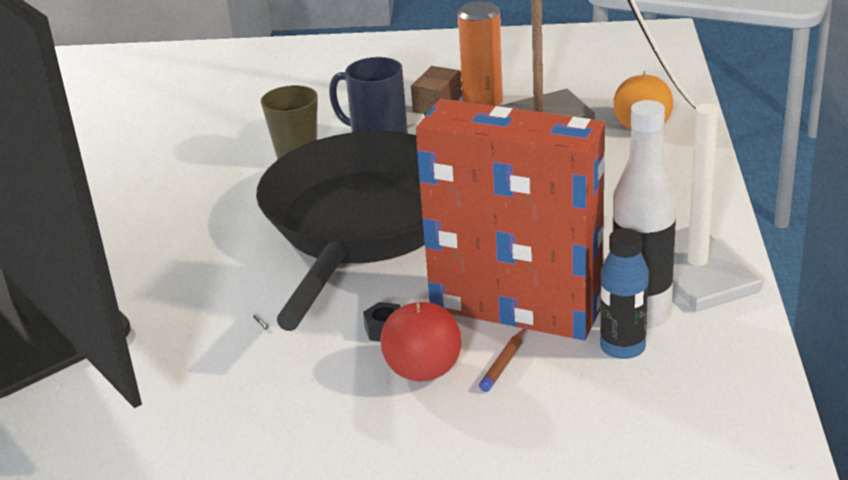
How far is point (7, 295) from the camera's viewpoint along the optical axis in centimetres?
139.2

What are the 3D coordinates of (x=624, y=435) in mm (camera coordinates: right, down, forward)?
(179, 175, 1163)

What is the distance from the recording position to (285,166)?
5.019ft

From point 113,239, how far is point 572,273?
0.56 m

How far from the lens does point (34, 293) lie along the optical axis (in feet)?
4.09

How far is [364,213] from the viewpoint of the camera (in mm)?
1492

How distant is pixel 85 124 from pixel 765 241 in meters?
1.41

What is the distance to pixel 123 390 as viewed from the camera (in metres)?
1.13

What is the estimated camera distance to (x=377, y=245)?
138.4cm

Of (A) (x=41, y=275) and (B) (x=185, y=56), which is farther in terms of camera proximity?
(B) (x=185, y=56)

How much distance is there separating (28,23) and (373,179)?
65.9 centimetres

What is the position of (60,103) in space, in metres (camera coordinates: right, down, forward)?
(-0.269, -0.101, 0.963)

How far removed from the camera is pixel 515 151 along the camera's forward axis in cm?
118.9

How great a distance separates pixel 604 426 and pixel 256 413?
324 millimetres

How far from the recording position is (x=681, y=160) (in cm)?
155.2

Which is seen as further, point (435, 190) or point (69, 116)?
point (435, 190)

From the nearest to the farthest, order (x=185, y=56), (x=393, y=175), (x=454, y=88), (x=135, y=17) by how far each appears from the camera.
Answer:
(x=393, y=175), (x=454, y=88), (x=185, y=56), (x=135, y=17)
